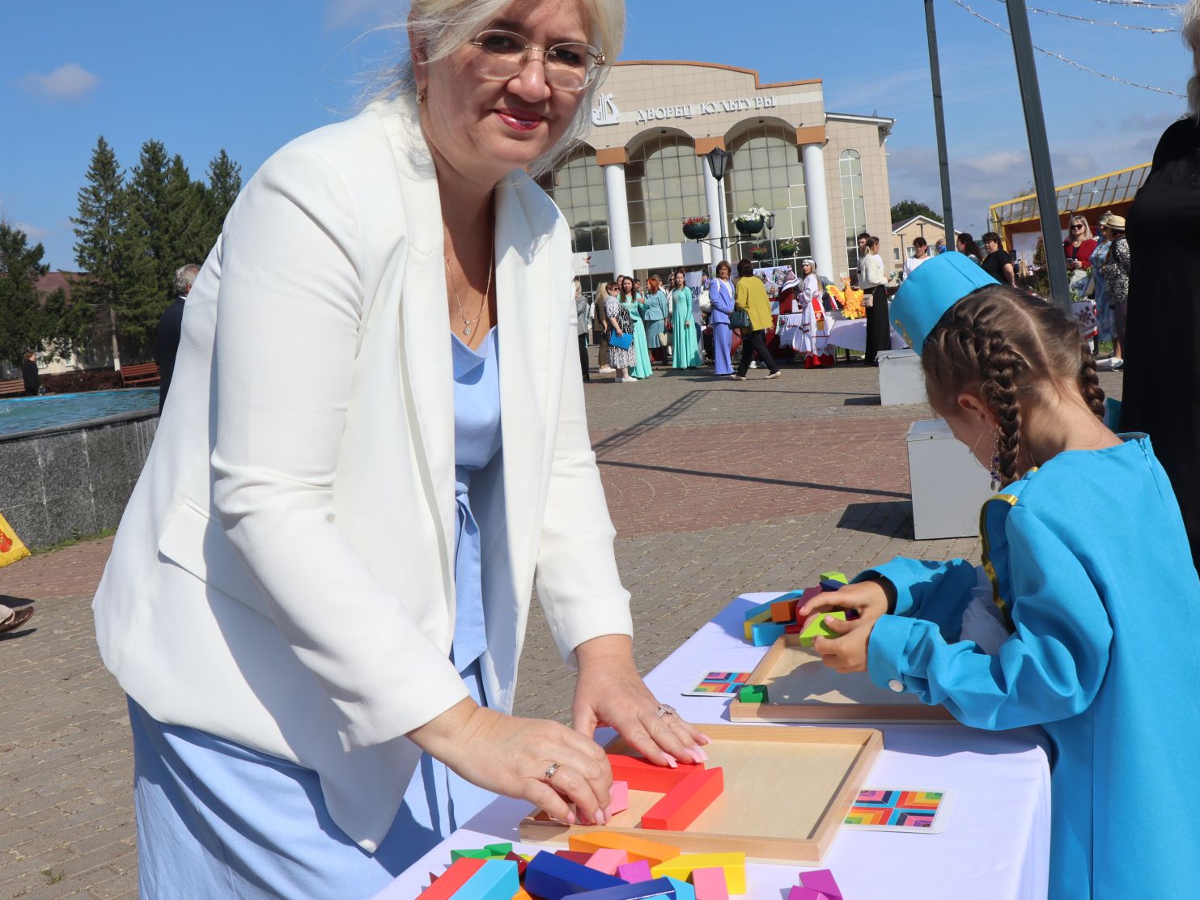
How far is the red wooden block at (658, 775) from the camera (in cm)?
153.9
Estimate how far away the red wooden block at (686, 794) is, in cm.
145.7
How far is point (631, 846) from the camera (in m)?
1.328
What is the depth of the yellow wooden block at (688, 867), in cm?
127.6
